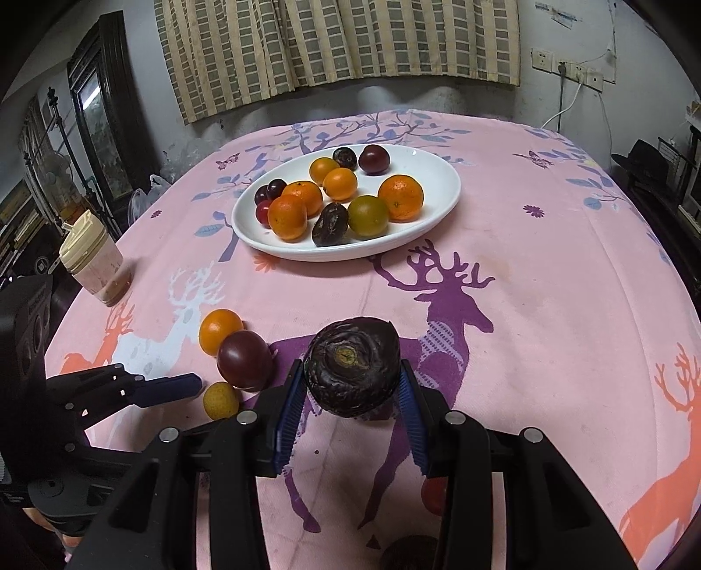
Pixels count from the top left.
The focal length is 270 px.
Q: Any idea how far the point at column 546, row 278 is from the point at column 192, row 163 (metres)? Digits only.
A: 1.289
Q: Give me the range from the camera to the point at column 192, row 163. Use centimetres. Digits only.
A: 93.2
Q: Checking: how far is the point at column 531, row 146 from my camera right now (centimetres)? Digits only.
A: 36.7
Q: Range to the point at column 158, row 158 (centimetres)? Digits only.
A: 112.7
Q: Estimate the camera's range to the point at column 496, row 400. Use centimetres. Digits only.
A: 13.7
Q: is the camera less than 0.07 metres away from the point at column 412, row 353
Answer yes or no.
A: No
